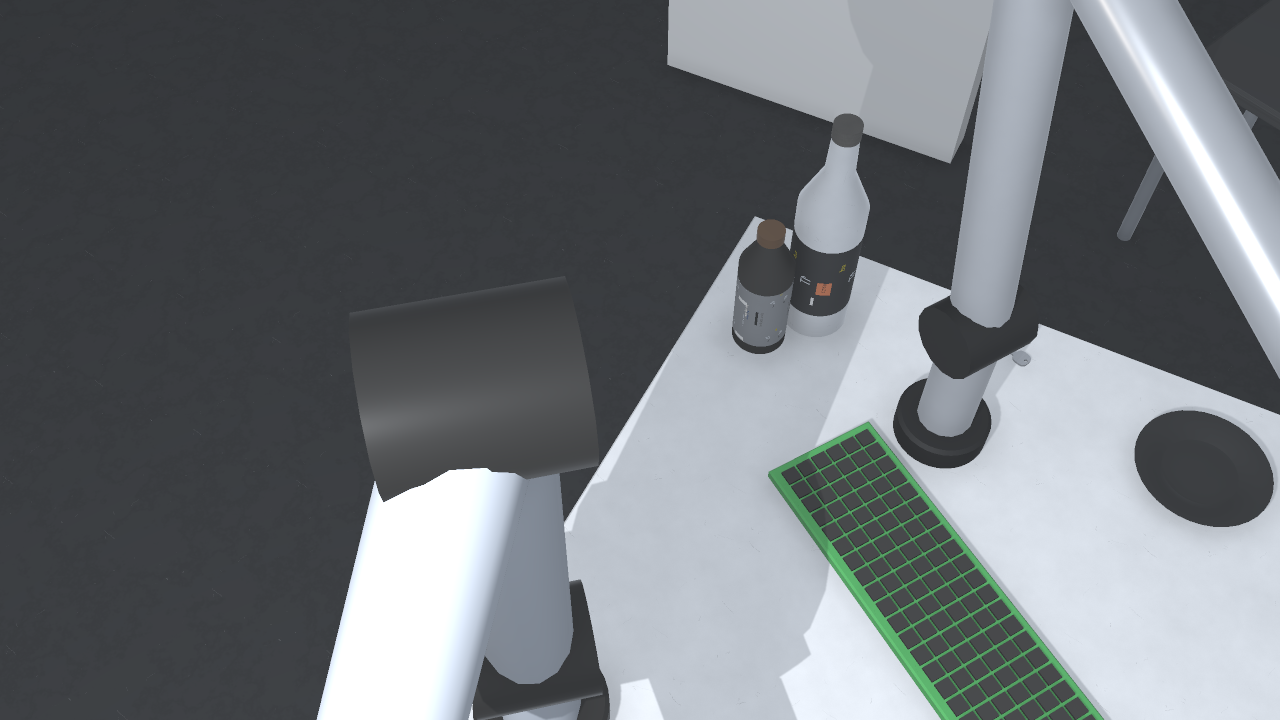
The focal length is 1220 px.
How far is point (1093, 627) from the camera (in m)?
1.21
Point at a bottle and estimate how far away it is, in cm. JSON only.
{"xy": [829, 235], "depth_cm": 127.3}
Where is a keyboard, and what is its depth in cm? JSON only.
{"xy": [924, 586], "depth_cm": 122.0}
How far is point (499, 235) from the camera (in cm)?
251.9
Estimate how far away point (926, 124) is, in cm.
257.8
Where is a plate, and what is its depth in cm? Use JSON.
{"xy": [1204, 468], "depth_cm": 131.2}
